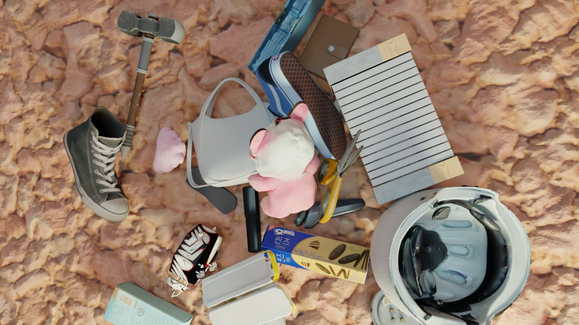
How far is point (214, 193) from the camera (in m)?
0.876
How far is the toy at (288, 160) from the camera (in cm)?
74.7
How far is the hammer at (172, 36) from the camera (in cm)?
91.0
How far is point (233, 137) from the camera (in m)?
0.790
